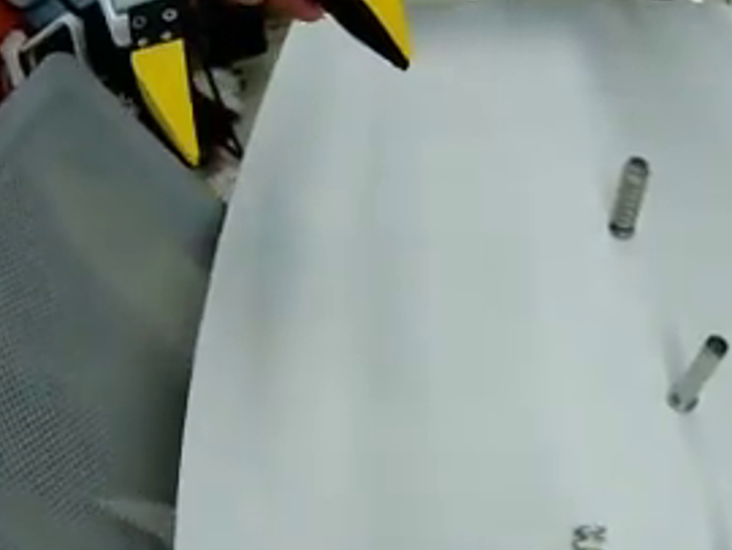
The camera's distance to point 684,489 comes out to 22.9 cm.
The 3D distance between point 521,169 and point 193,472 comes to 27.9 cm.
Point 448,494 sits 25.5 cm from the camera.
Of the pair point 538,394 and point 700,209, the one farther out is point 700,209.
Comparing point 521,169 and point 193,472, the more distant object is point 521,169.
The distance between the lens and point 267,245 is 37.5 cm.
